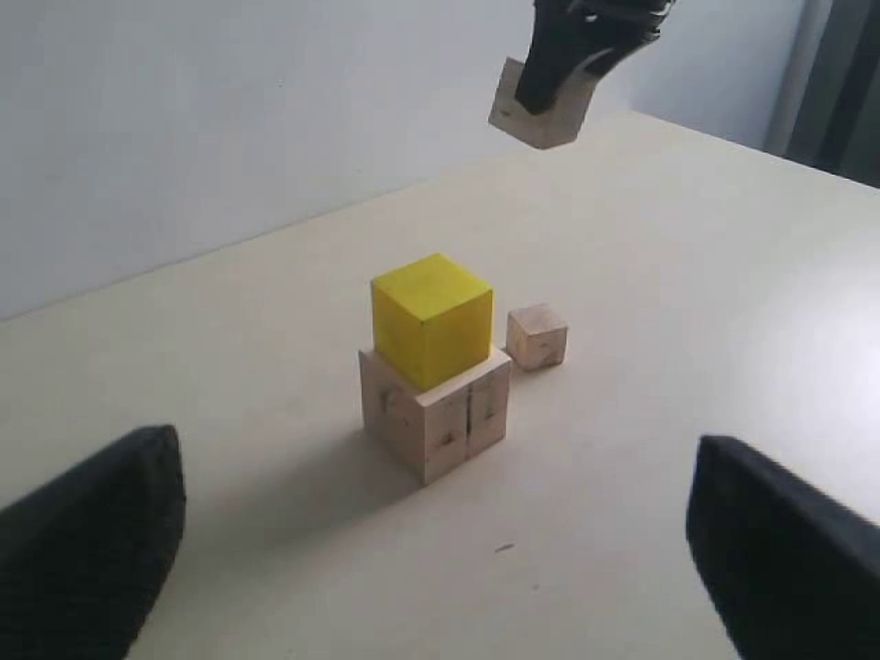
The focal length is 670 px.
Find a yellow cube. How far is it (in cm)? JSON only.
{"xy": [432, 308], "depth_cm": 42.8}
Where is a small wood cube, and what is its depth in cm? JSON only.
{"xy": [435, 429], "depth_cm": 45.8}
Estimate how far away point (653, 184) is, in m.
0.89
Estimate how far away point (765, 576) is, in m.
0.10
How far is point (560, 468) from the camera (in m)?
0.50
